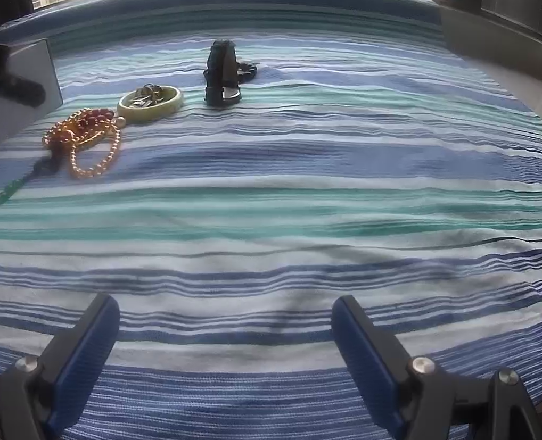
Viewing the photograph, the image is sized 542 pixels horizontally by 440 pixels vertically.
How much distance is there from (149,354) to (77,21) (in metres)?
0.77

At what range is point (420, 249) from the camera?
0.636ft

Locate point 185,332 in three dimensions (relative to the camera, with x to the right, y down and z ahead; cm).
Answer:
(-4.0, 5.5, 14.8)

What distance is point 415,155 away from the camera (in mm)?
274

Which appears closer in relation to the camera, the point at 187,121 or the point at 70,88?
the point at 187,121

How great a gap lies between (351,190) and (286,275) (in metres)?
0.09

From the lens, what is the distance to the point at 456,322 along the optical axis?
156 mm

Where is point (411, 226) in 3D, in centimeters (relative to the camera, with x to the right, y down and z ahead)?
(9.6, 0.5, 20.9)

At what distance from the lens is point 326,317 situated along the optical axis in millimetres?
159

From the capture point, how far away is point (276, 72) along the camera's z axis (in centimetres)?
41.2

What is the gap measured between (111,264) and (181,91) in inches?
10.50

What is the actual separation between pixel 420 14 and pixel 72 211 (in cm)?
83.3

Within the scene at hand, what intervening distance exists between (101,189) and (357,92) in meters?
0.31

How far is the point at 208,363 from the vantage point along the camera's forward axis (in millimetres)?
138

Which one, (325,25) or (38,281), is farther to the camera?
(325,25)

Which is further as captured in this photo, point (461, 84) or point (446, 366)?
point (461, 84)

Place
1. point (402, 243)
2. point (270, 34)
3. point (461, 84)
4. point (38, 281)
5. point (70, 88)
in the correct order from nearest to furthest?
point (38, 281) < point (402, 243) < point (70, 88) < point (461, 84) < point (270, 34)

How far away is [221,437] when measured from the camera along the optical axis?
0.11 metres

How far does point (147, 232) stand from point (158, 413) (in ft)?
0.37

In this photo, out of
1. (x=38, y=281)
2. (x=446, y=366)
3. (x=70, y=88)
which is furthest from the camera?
(x=70, y=88)

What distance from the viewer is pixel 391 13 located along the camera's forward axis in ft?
2.05

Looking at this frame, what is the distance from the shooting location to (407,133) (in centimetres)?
30.4

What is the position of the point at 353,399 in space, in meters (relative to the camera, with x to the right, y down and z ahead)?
(0.039, 0.080, 0.128)
